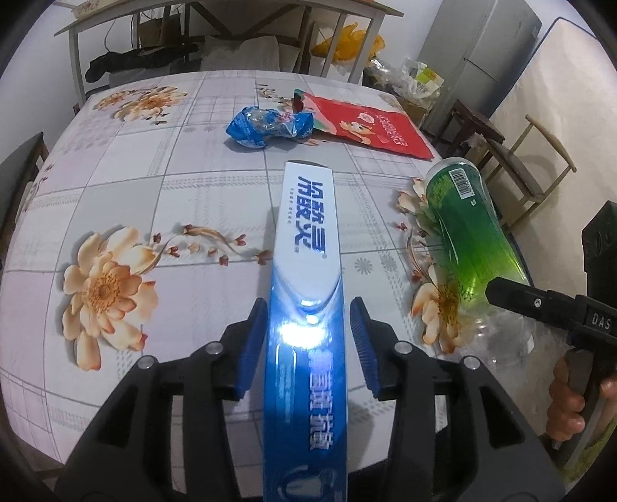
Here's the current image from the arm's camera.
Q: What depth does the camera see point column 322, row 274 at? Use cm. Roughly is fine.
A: 11 cm.
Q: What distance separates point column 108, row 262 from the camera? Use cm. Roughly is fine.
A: Somewhere near 13 cm.
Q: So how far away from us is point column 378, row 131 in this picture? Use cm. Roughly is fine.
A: Estimated at 32 cm.
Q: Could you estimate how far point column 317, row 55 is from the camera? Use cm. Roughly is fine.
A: Roughly 122 cm from the viewpoint.
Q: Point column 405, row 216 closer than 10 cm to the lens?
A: No.
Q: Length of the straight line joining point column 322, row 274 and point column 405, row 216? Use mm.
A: Around 152 mm, point to point.
